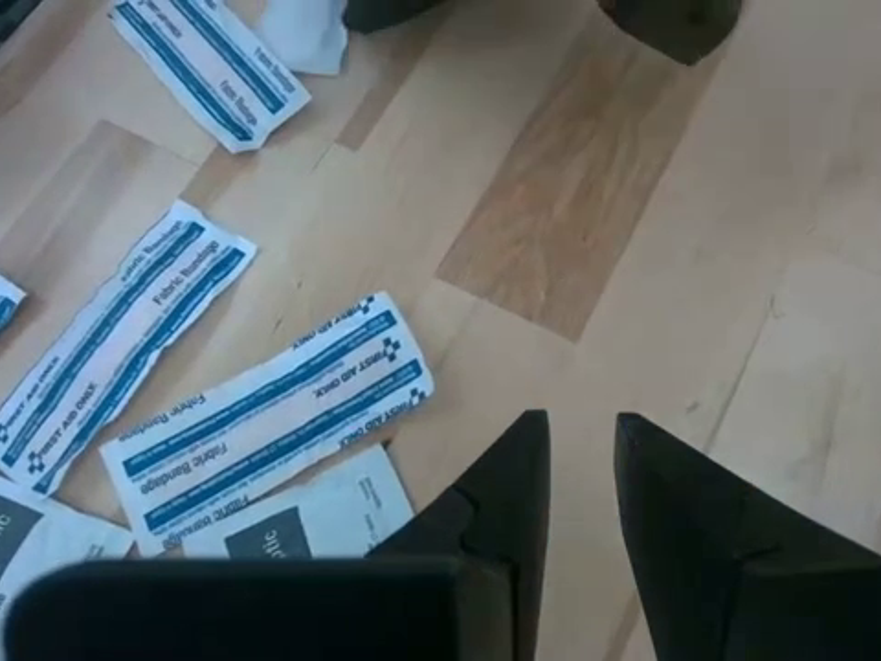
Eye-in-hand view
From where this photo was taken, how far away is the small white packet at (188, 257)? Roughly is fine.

Close to 7 in.

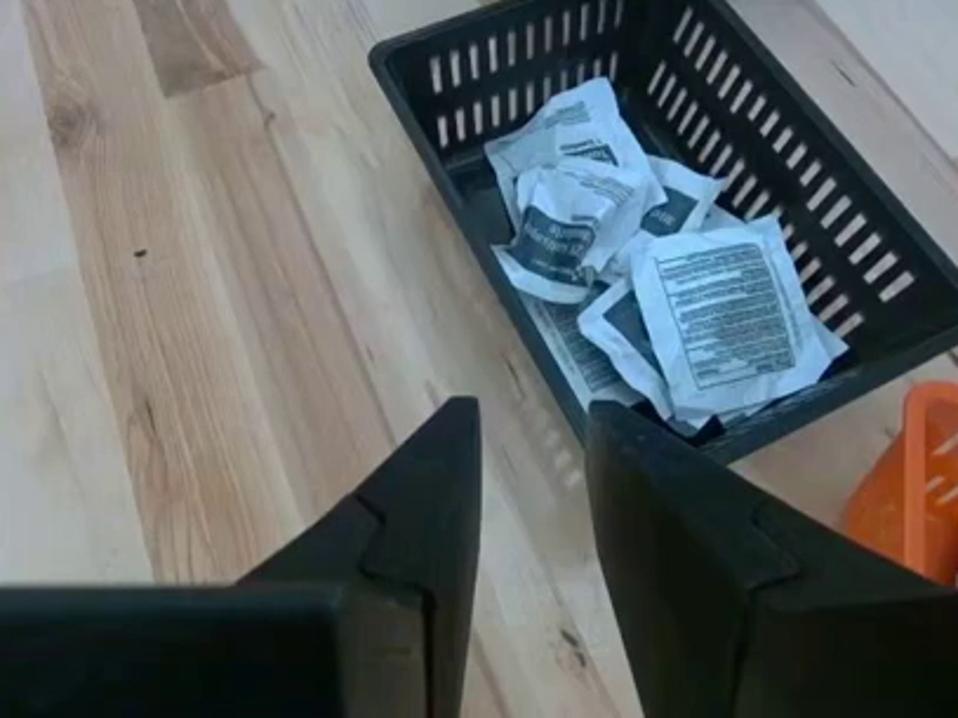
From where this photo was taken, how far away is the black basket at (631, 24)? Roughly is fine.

Close to 10 in.

